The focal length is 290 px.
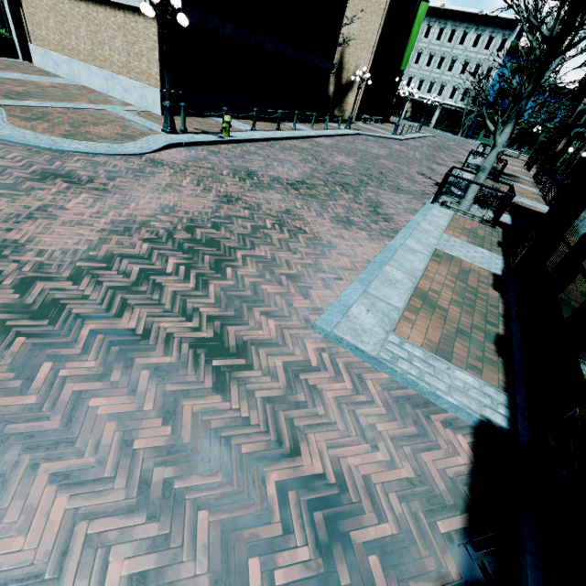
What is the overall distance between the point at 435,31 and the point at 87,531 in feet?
194

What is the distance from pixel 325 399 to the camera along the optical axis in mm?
3107

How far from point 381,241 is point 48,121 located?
9826 mm

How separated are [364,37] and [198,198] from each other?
2775cm

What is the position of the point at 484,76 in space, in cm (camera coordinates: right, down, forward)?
(2615, -2952, 3994)

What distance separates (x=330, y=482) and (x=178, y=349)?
200 cm

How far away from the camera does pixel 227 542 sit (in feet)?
6.68

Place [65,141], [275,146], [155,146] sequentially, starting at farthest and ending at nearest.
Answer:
[275,146] → [155,146] → [65,141]

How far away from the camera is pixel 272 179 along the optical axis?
8.67 metres

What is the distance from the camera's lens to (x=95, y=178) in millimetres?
6211

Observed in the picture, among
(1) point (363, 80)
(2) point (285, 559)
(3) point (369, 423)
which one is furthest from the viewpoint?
(1) point (363, 80)

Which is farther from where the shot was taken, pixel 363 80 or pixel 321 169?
pixel 363 80

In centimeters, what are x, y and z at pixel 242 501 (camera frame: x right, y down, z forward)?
(-39, 159, 224)

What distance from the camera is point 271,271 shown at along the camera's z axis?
4820 mm

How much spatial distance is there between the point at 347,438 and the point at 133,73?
15.3 m

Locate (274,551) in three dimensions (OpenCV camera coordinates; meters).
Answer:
(-0.13, 1.81, 2.05)

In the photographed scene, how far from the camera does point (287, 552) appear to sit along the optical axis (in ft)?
6.75

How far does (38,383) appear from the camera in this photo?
8.57 feet

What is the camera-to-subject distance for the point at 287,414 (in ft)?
9.46

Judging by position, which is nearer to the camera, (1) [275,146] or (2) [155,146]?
(2) [155,146]

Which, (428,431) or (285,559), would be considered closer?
(285,559)

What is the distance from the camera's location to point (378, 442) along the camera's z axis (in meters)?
2.85

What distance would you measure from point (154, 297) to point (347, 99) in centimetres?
3042
